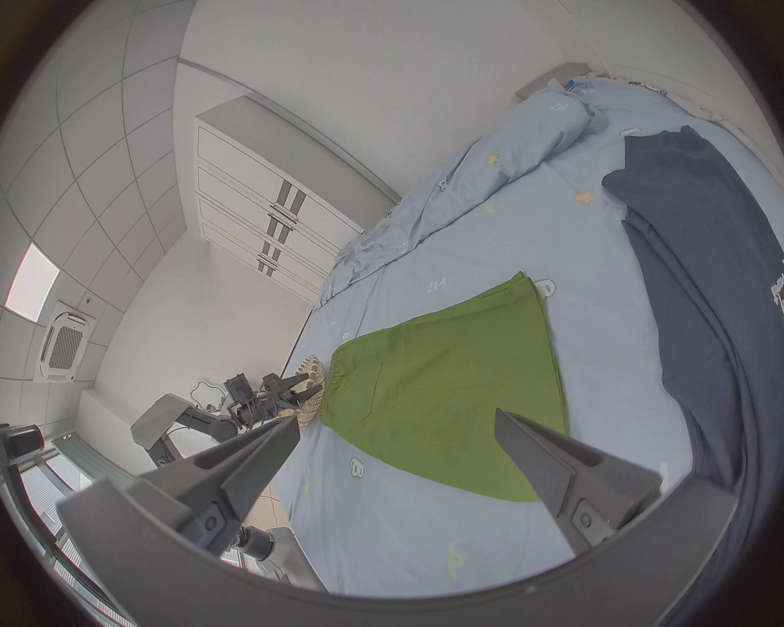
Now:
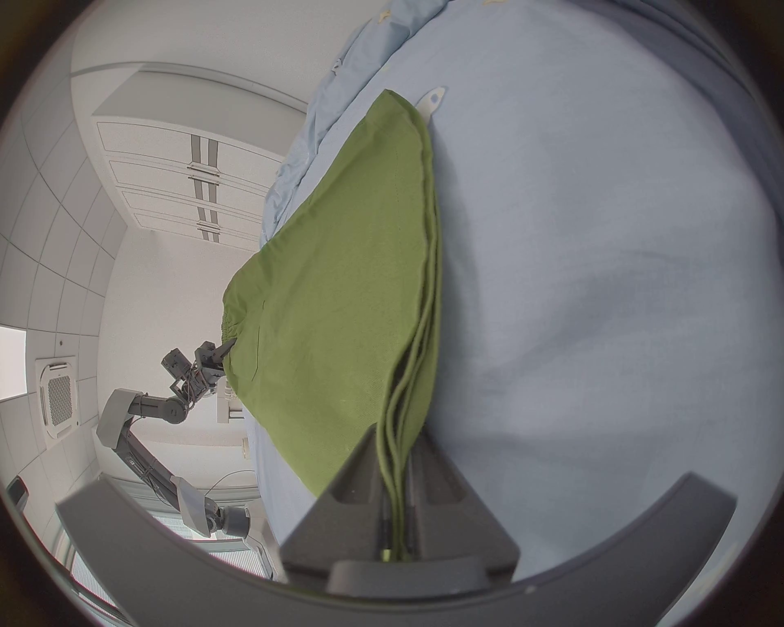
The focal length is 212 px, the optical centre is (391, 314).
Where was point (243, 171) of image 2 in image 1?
[319, 227]
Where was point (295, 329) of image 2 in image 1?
[440, 390]
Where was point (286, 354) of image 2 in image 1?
[429, 405]
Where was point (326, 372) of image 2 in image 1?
[478, 416]
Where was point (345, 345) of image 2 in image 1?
[495, 403]
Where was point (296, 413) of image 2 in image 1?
[448, 441]
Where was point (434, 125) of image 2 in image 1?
[546, 304]
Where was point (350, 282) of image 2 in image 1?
[498, 372]
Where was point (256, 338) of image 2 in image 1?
[371, 388]
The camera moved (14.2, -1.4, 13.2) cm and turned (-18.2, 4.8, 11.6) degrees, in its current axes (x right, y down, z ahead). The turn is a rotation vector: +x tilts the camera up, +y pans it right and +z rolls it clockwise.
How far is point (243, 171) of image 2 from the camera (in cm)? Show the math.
In image 1: (319, 227)
Lens distortion: too large to triangulate
Depth ≈ 102.5 cm
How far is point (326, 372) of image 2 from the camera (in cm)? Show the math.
In image 1: (478, 416)
Lens distortion: too large to triangulate
Depth ≈ 13.2 cm
